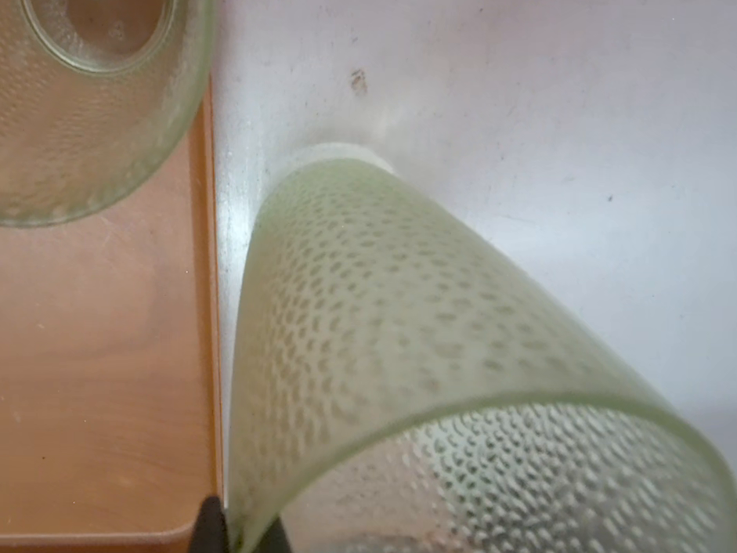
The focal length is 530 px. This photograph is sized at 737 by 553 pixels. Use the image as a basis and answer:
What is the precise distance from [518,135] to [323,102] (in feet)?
0.22

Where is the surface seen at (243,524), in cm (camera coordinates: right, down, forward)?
(-1.9, 3.4, 7.9)

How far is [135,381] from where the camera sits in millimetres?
201

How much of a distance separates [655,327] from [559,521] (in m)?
0.14

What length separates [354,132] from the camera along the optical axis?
0.579ft

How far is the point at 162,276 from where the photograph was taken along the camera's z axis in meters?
0.18

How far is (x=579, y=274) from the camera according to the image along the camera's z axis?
0.736 ft

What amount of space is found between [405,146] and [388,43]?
33mm

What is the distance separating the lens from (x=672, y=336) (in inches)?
9.78

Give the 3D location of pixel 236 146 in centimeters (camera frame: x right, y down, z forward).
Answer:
(-4.4, -4.0, 16.8)

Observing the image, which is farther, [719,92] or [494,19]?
[719,92]

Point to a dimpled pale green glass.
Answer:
[445,406]

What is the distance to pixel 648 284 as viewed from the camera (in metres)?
0.23

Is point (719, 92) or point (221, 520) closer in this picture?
point (221, 520)

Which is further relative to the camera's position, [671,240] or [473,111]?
[671,240]

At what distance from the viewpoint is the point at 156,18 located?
138 mm

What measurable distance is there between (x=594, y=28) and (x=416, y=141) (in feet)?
0.20

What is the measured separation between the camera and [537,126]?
0.19 meters
